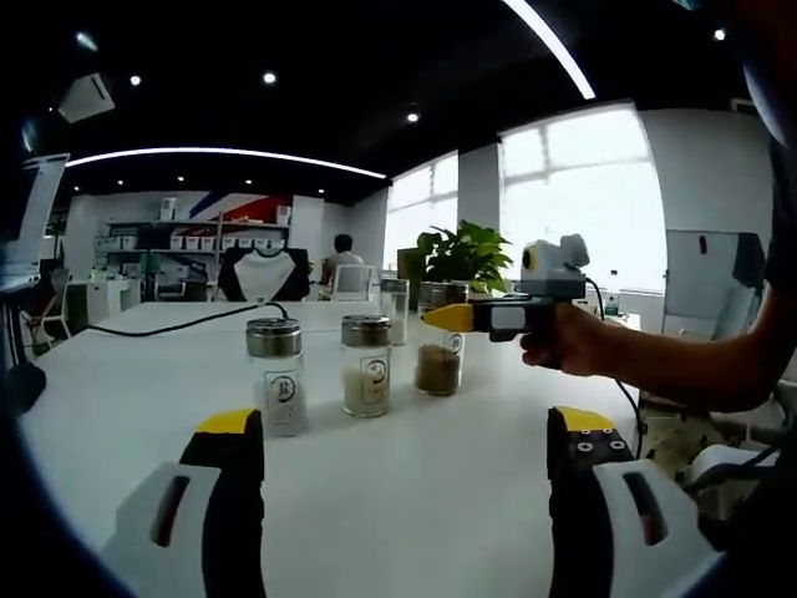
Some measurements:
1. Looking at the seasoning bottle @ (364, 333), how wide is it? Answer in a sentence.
The seasoning bottle @ (364, 333) is roughly 38mm across.
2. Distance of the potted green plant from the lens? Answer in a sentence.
Seen from the camera, the potted green plant lies at a depth of 920mm.
